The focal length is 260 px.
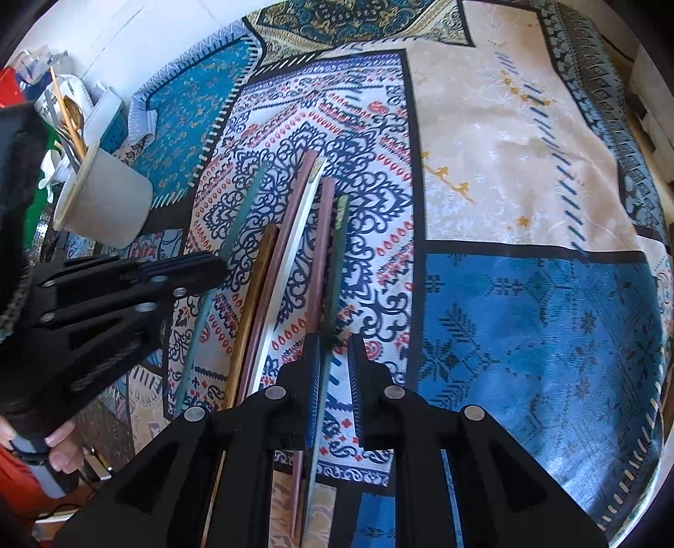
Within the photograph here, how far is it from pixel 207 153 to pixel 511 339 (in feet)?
0.873

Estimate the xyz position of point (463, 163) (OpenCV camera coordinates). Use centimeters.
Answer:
(7.8, -6.7, 12.6)

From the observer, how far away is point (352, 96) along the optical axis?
0.536ft

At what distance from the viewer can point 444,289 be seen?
0.390 ft

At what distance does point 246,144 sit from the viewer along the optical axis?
0.179 metres

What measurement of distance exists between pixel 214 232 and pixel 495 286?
0.180 metres

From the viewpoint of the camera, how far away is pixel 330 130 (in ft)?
0.531

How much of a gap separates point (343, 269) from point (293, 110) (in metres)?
0.138

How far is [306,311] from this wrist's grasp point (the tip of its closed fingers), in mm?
25

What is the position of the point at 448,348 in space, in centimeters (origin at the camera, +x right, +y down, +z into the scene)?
(5.7, 3.4, 11.2)

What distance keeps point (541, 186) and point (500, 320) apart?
0.086 m

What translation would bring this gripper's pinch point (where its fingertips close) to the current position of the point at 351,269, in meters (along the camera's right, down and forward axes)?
(0.010, -0.041, 0.006)

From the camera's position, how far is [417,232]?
12.8 cm

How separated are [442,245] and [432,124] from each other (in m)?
0.084

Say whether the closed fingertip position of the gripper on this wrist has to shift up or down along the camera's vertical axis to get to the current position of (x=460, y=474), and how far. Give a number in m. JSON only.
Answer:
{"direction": "down", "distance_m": 0.019}

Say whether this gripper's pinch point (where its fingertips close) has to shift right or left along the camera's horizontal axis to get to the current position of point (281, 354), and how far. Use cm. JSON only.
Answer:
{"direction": "left", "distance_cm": 2.8}

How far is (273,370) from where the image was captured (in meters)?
0.137

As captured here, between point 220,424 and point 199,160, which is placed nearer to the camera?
point 220,424

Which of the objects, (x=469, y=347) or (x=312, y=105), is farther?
(x=312, y=105)

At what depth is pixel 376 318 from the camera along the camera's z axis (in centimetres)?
12.7

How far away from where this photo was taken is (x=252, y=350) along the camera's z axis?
0.454ft

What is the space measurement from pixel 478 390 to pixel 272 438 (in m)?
0.098

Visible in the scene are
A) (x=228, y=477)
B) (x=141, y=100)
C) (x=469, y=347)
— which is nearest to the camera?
(x=228, y=477)

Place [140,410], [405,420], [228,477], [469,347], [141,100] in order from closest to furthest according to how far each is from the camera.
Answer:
[228,477] < [405,420] < [469,347] < [140,410] < [141,100]

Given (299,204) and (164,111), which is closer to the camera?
(299,204)

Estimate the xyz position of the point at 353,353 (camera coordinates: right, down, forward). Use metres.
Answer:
(0.010, 0.031, 0.106)

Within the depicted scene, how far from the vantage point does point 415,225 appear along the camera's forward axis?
0.129 m
